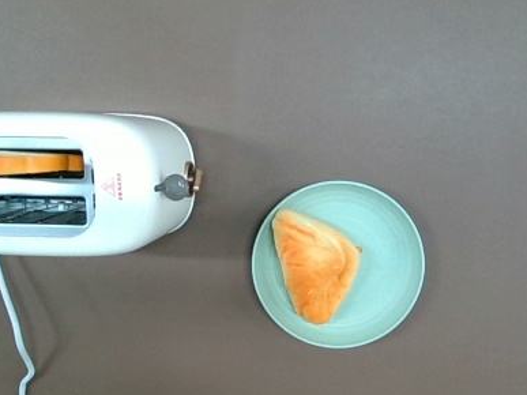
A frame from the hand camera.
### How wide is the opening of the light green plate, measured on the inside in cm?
19

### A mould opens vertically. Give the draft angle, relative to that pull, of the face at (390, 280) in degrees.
80

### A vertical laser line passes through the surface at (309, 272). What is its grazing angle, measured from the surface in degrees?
78

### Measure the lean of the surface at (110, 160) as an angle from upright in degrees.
85

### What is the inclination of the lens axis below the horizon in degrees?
81

